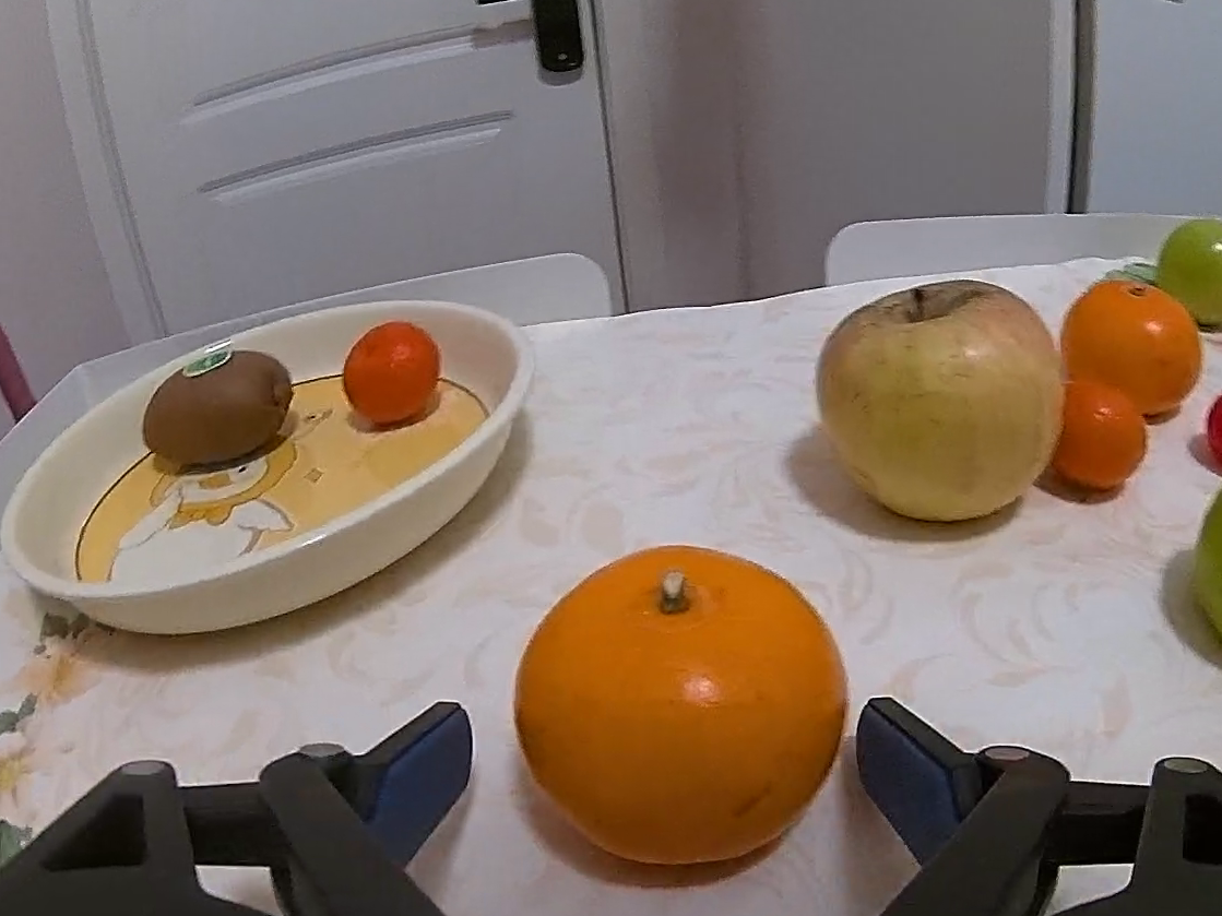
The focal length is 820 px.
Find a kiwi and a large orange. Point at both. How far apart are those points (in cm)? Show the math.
Kiwi: at (205, 413), depth ≈ 26.0 cm
Large orange: at (678, 709), depth ≈ 12.0 cm
Gap in the image plane ≈ 18.2 cm
Depth gap = 26.0 - 12.0 = 14.0 cm
Distance = √(gap in the image plane² + depth gap²) = √(18.2² + 14.0²) = 23.0 cm
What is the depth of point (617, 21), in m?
0.981
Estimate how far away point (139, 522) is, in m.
0.249
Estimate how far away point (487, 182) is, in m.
1.090
